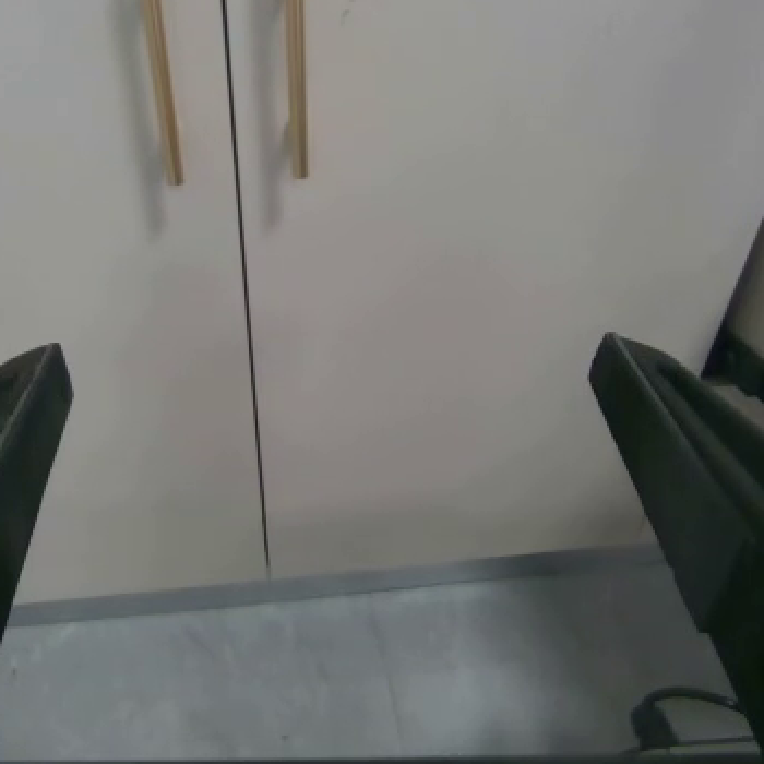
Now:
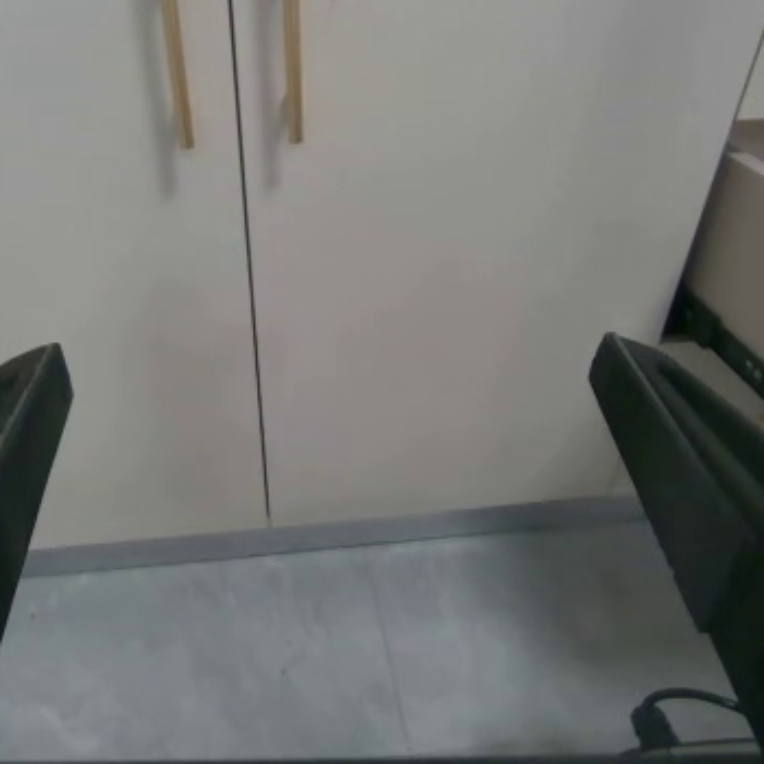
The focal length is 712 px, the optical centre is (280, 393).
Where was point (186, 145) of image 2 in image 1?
[174, 179]
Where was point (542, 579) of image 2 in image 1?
[561, 629]
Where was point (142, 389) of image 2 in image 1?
[130, 439]
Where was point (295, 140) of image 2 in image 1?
[300, 174]
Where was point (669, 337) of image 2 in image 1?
[708, 378]
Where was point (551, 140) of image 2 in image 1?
[586, 171]
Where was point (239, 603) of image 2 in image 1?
[236, 656]
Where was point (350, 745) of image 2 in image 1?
out of view
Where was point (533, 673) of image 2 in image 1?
[553, 736]
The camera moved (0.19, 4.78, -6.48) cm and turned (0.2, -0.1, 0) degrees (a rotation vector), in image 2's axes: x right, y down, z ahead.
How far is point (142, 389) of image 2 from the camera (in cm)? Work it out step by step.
Same point in image 1: (130, 439)
Lens distortion: small
Without the rotation = (130, 439) rotated by (-0.2, 0.1, 0) degrees = (131, 441)
Shift in y = 441 - 389 = 52 px
Pixels from centre = 441 - 393 = 48 px
Depth = (focal length * move down - pixels from centre * move ahead) / shift = (712 * 4.78 - 48 * (-6.48)) / 52 = (3403.36 - (-311.04)) / 52 = 3714.4 / 52 = 71.4 cm
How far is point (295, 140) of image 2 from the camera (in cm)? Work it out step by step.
Same point in image 1: (300, 174)
Lens distortion: small
Without the rotation = (300, 174) rotated by (-0.2, 0.1, 0) degrees = (301, 177)
Shift in y = 177 - 140 = 37 px
Pixels from centre = 177 - 393 = -216 px
Depth = (focal length * move down - pixels from centre * move ahead) / shift = (712 * 4.78 - (-216) * (-6.48)) / 37 = (3403.36 - 1399.68) / 37 = 2003.68 / 37 = 54.2 cm
